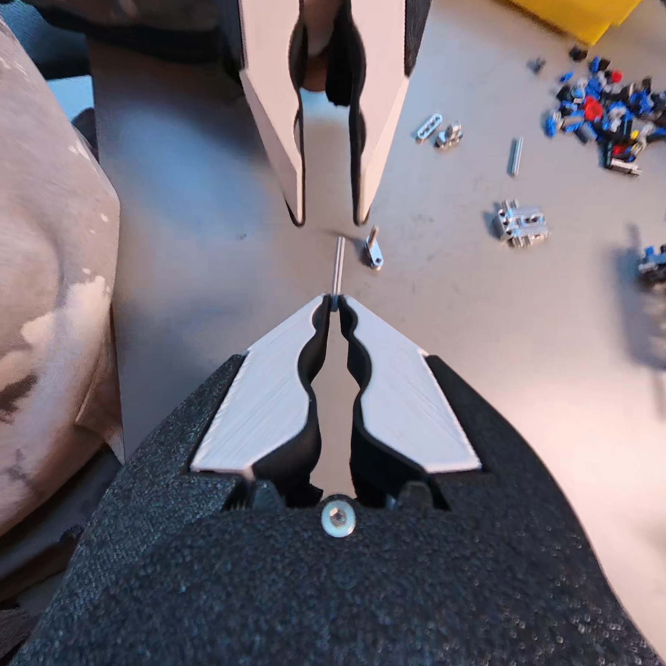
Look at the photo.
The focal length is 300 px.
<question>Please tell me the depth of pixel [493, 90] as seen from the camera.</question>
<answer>26.3 cm</answer>
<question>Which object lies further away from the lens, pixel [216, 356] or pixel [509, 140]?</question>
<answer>pixel [509, 140]</answer>
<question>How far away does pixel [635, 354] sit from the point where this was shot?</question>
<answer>21.0 cm</answer>
